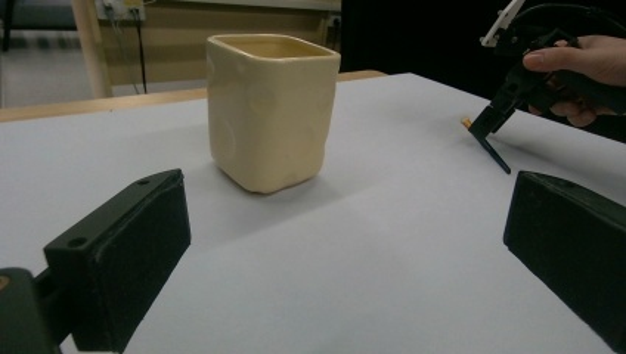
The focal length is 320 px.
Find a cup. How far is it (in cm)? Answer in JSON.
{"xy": [272, 71], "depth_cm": 20.7}
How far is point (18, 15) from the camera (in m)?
2.708
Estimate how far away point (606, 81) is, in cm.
32.2
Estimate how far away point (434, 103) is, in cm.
54.2
